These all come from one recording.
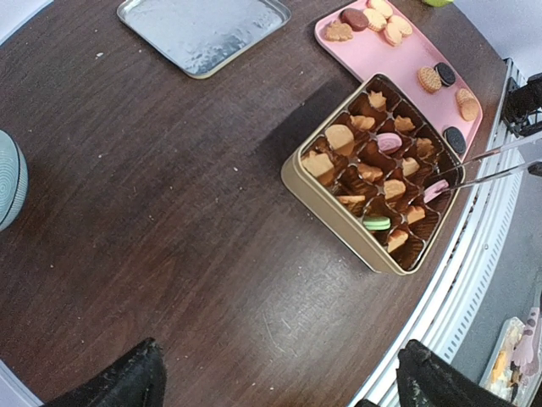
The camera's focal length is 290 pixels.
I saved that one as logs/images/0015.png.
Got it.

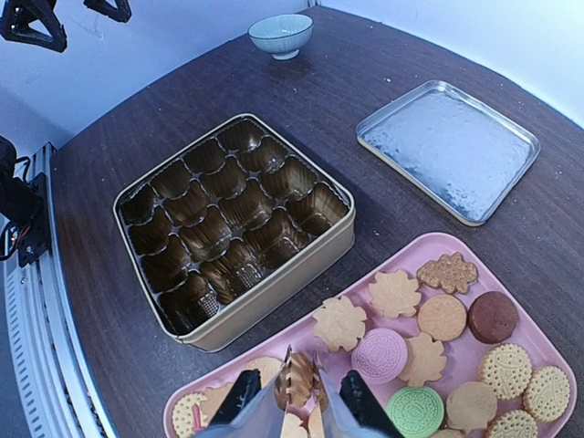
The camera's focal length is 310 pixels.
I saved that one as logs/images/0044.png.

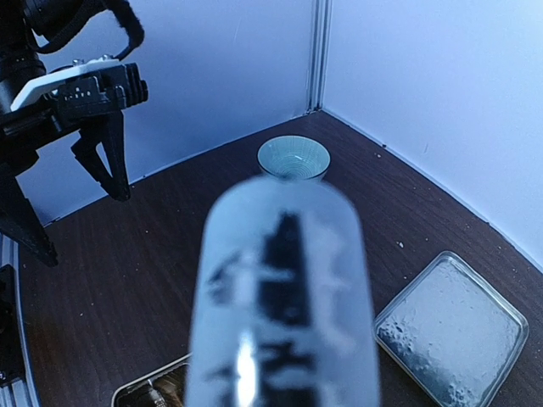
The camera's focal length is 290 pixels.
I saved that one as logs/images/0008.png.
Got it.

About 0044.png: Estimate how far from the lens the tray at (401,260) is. 260 mm
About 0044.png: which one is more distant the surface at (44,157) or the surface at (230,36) the surface at (230,36)
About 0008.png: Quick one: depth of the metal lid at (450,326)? 293 mm
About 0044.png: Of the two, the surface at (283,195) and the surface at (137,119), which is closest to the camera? the surface at (283,195)
